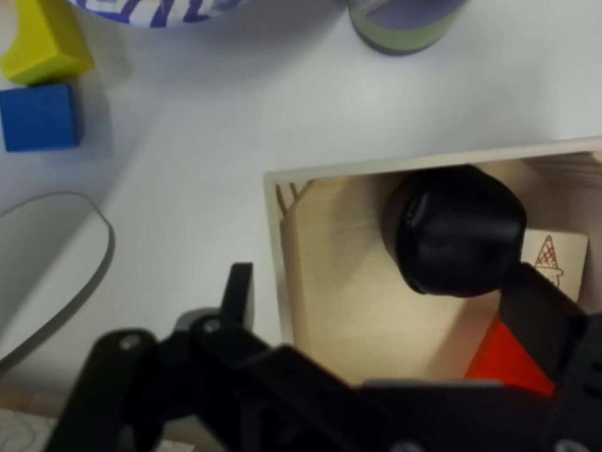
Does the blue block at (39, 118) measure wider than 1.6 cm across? Yes
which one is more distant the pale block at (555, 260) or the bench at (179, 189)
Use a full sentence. In terms of distance to the camera, between the pale block at (555, 260) and the bench the larger belongs to the bench.
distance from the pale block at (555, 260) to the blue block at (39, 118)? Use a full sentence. From the pale block at (555, 260) to the blue block at (39, 118) it is 23.9 cm.
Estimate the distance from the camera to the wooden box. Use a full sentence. The distance between the lens and the wooden box is 23.1 cm.
